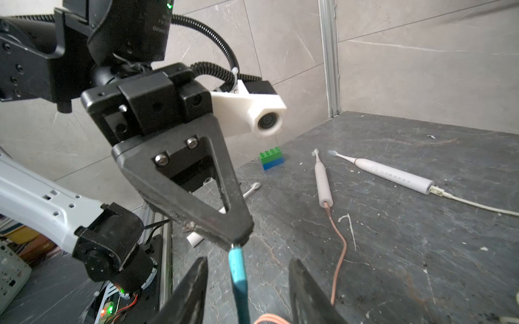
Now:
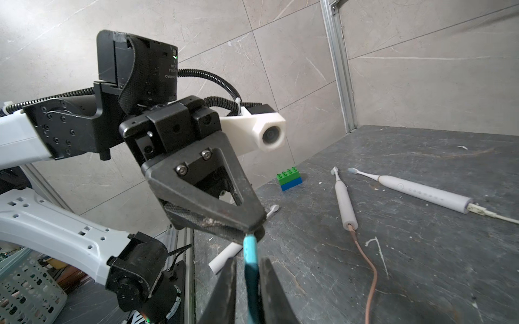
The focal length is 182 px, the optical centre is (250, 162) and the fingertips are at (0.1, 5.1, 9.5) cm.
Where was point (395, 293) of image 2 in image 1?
[360, 262]
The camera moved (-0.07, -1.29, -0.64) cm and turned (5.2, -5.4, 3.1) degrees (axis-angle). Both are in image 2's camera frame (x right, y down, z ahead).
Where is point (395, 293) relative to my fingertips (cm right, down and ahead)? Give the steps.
Same point in image 1: (360, 262)
Lens distortion: small
Corrected for the turn = (360, 262) rotated by (-5.2, 5.4, -3.1) degrees = (399, 285)
Shift in y = 285 - 293 = -8 px, too small to triangulate
Estimated depth ~ 23.6 cm
Right of the camera ~ 19.0 cm
Down from the camera ~ 15.9 cm
Offset = (right, down, depth) - fingertips = (19.0, 15.9, 23.6) - (0.1, 5.1, 9.5) = (18.9, 10.8, 14.1) cm
Between the fingers? no
